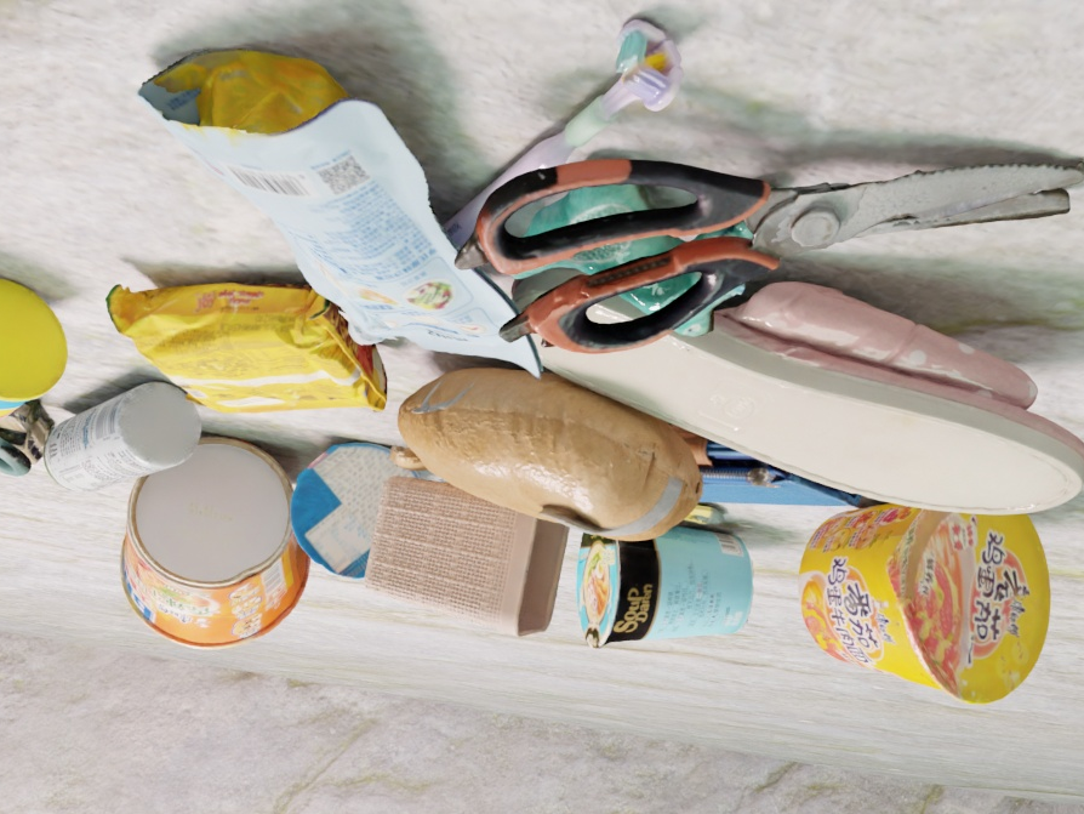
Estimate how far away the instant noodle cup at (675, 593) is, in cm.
88.4
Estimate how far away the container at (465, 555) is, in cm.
73.8
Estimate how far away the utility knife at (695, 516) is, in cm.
83.8
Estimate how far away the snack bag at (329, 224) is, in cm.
46.2
